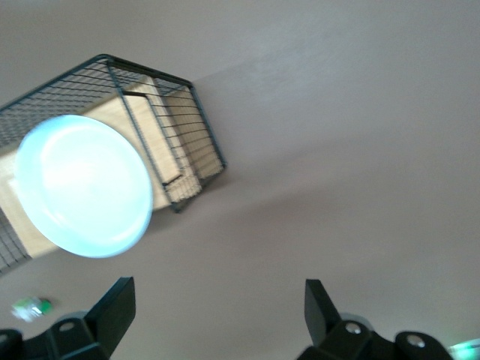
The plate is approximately 7.0 in in width.
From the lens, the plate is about 14.0 in away.
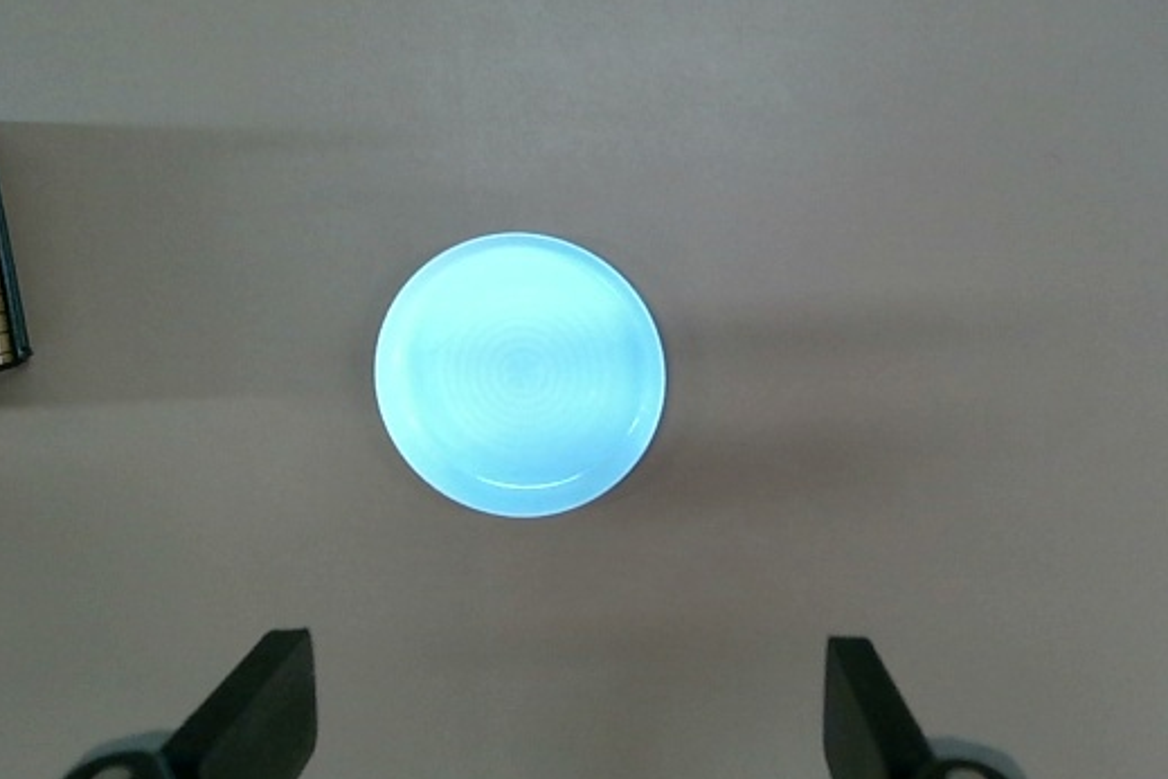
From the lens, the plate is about 22.3 in away.
